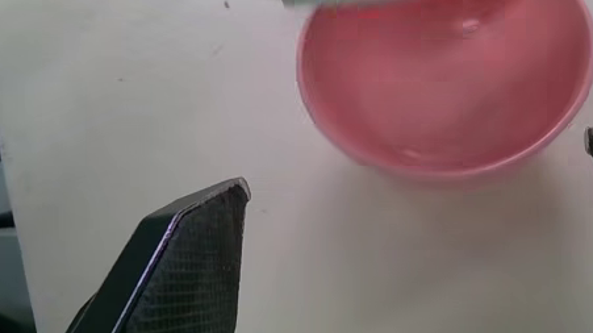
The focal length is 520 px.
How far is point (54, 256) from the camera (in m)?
0.241
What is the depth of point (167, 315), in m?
0.069
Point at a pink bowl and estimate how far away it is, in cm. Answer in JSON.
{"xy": [452, 84], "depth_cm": 25.8}
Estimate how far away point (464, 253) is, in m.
0.218
